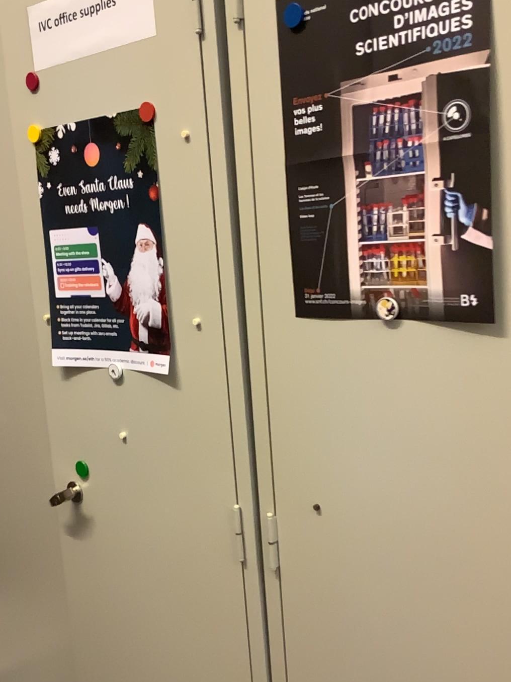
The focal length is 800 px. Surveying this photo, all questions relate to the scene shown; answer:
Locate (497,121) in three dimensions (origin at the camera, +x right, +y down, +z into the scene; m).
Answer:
(0.26, -0.24, 0.89)

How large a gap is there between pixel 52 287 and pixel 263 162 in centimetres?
52

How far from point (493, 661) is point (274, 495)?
0.37 metres

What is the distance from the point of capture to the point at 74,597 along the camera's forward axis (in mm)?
1583

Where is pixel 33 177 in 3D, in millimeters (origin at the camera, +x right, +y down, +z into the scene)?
(-406, -298, 1450)

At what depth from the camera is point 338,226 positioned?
105cm

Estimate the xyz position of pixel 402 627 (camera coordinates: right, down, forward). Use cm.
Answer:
(20, 39, 109)

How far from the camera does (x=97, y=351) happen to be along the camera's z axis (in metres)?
1.40

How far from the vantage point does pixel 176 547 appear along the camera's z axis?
137 cm

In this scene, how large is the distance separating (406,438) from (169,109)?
602 mm

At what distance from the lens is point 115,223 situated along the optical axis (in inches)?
51.8

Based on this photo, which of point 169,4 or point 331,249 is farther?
point 169,4

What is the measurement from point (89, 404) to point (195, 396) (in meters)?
0.27

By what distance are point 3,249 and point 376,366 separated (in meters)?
0.85

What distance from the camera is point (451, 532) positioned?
3.33 ft

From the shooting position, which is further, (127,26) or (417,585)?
(127,26)

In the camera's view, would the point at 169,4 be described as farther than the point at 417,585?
Yes

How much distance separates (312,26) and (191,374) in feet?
1.79

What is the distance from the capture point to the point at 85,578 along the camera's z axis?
155 cm

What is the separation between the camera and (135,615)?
1.47m

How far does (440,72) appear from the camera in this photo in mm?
913
